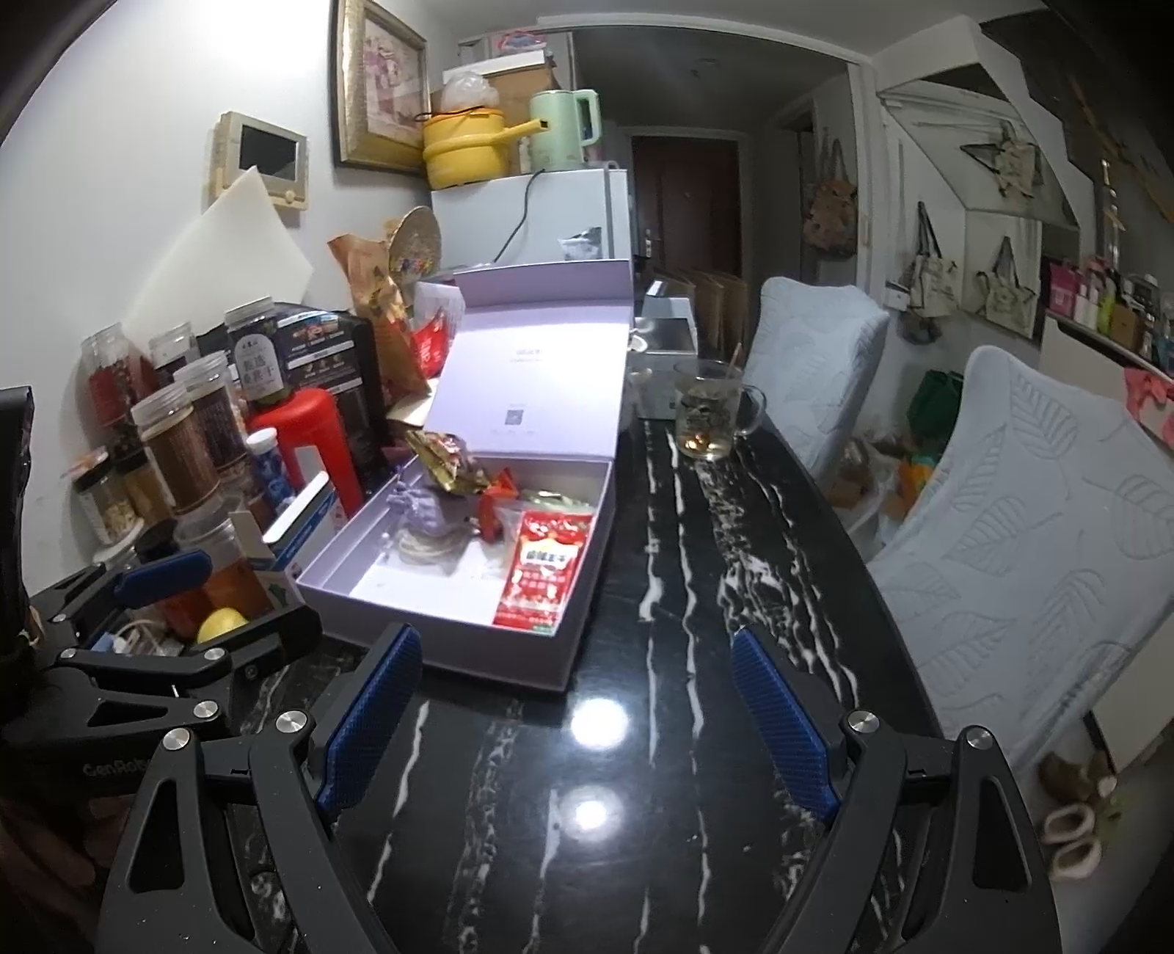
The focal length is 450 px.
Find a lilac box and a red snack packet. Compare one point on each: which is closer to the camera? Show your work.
Lilac box: at (532, 382), depth ≈ 48.6 cm
Red snack packet: at (552, 538), depth ≈ 36.8 cm
Comparison: 36.8 < 48.6
Answer: red snack packet
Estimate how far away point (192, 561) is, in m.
0.162
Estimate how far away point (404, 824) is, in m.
0.204
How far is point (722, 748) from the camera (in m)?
0.241
